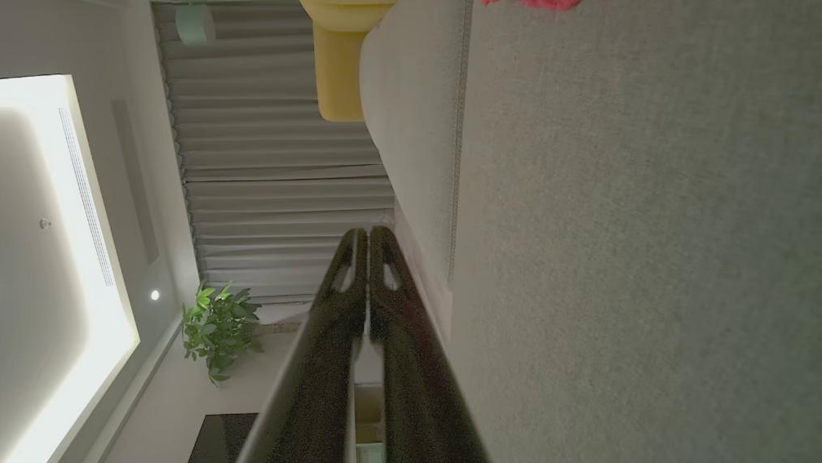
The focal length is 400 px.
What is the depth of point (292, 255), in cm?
417.5
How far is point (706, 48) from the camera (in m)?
0.122
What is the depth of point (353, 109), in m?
2.872
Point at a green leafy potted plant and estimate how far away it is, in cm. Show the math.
Pixel: (220, 320)
Endpoints: (182, 337), (253, 331)
Size in pixels = √((253 − 182)² + (337 − 331)²) = 71 px
Actual size ≈ 59.6 cm
Depth = focal length × actual size ÷ size in pixels = 400 × 59.6 ÷ 71 = 335.8 cm
